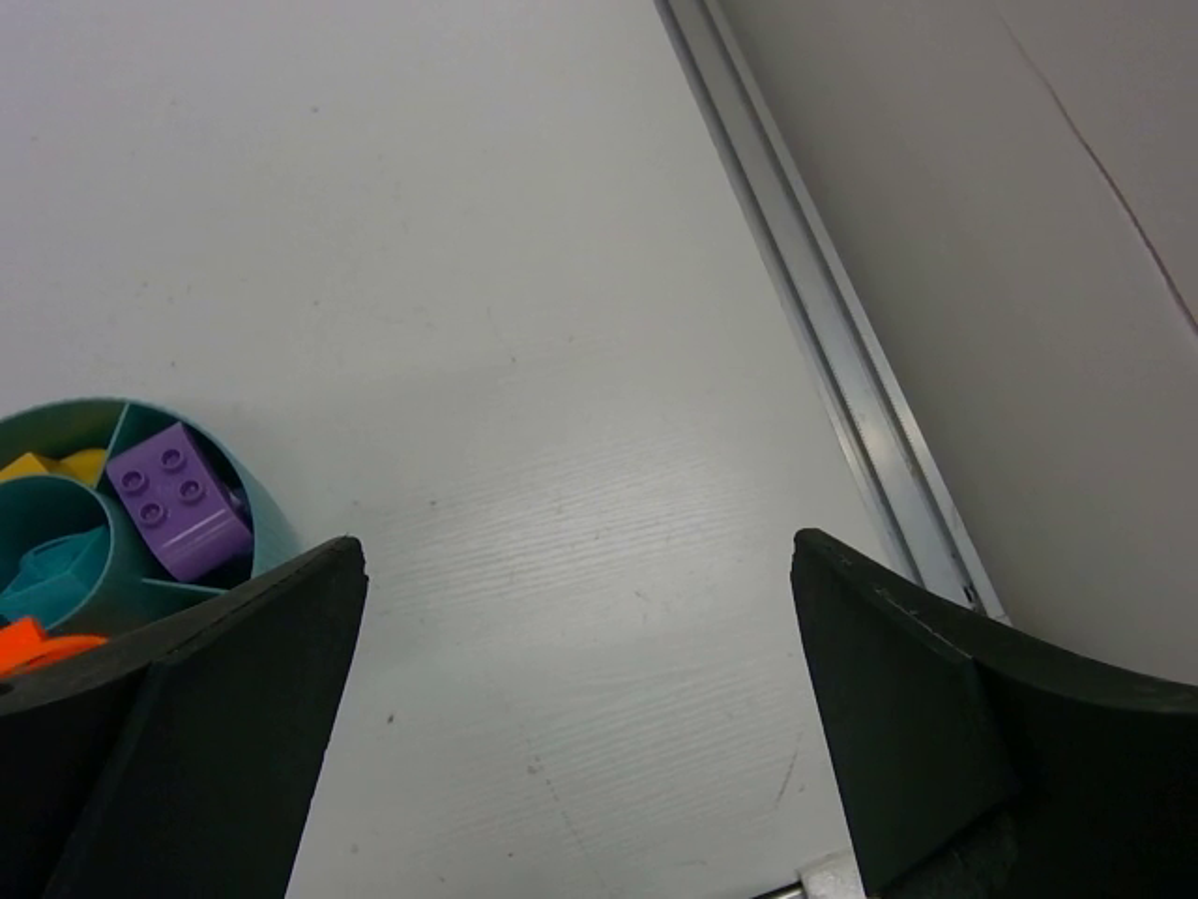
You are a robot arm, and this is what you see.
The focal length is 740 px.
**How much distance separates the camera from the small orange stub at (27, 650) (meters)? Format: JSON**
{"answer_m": 0.218}

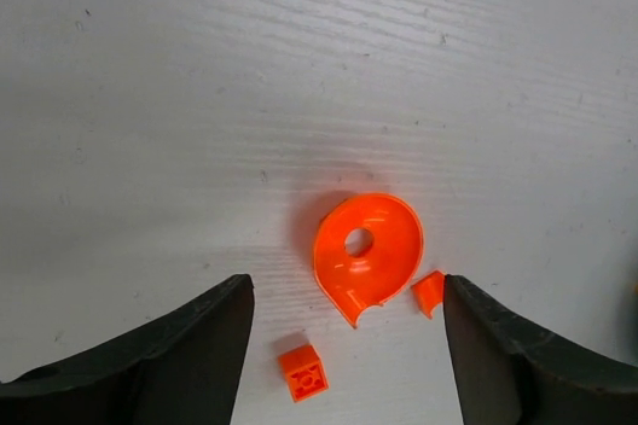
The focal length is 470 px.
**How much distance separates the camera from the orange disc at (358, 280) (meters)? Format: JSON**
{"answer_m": 0.190}

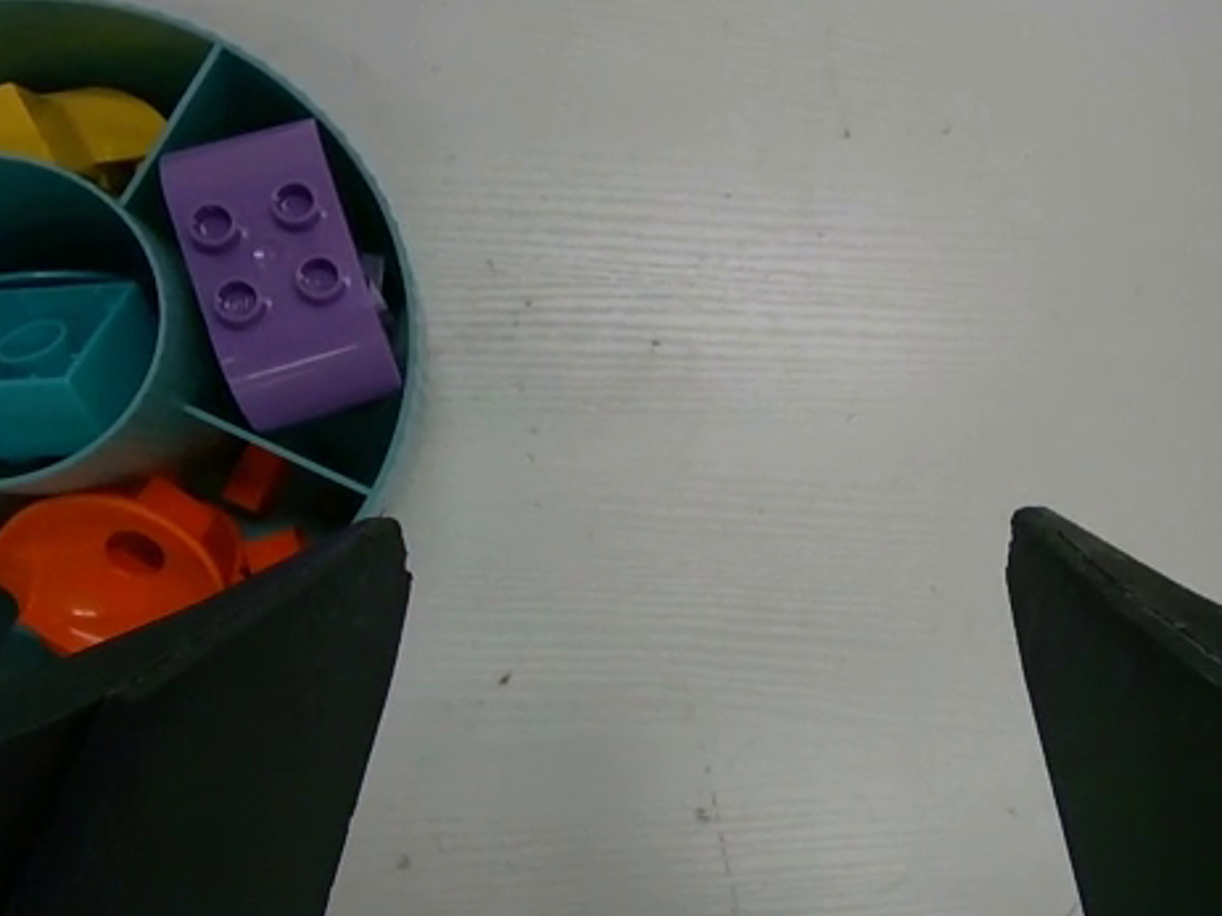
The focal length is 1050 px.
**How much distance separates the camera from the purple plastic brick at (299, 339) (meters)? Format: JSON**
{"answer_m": 0.209}

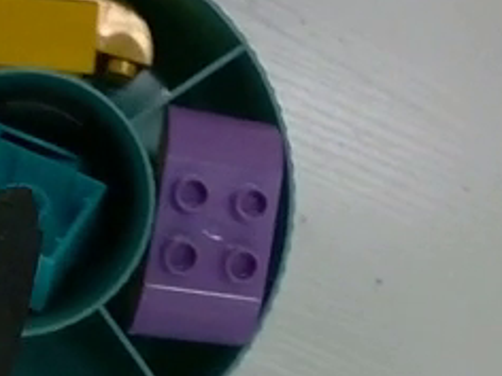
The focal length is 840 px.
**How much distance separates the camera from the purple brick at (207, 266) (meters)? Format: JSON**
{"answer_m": 0.217}

